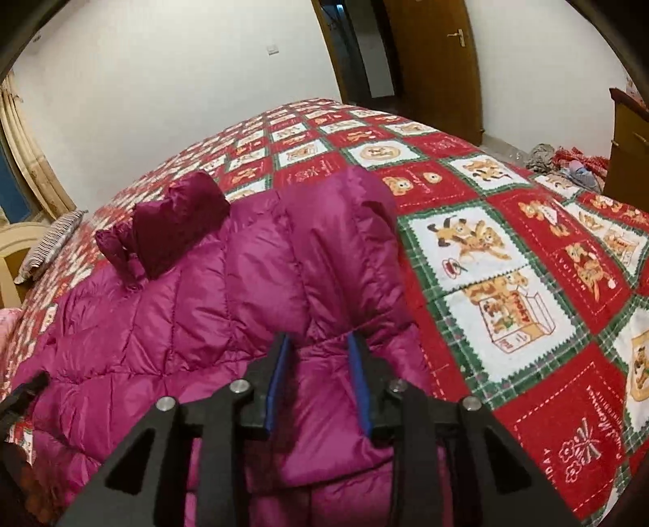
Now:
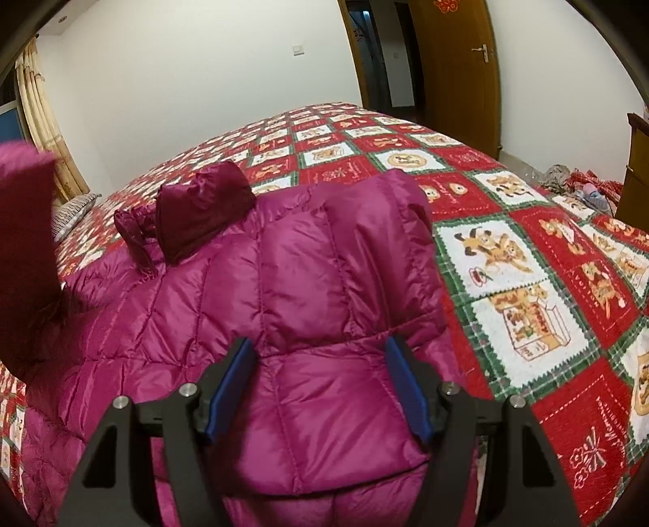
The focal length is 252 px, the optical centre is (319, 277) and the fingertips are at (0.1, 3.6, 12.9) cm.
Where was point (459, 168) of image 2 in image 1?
[434, 156]
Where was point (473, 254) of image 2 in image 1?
[446, 245]
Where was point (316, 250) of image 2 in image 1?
[278, 256]
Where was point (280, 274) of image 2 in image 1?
[244, 283]
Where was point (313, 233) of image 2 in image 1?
[275, 240]
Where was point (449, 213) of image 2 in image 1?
[422, 203]
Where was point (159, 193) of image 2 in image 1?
[134, 211]
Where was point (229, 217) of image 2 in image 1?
[204, 227]
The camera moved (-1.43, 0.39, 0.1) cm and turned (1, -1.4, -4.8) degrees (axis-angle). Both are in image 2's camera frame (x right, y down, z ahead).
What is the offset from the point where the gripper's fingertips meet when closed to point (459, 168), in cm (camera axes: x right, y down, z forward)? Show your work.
Match in image 1: (434, 156)
Lens distortion: too large to triangulate
Estimated depth ≈ 22.7 cm
Right of the camera ≈ 15.4 cm
Down from the camera ≈ -12.0 cm
From the fingertips = (right, down, depth) − fingertips = (15.4, -12.0, 22.7) − (0.1, 3.6, 12.9) = (15.3, -15.6, 9.8) cm
Between the fingers? no
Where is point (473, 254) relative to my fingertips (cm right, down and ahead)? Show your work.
Match in image 1: (446, 245)
Lens distortion: too large to triangulate
Estimated depth ≈ 14.0 cm
Right of the camera ≈ 9.9 cm
Down from the camera ≈ -1.5 cm
From the fingertips = (right, down, depth) − fingertips = (9.9, -1.5, 14.0) − (0.1, 3.6, 12.9) = (9.8, -5.1, 1.1) cm
Between the fingers? no
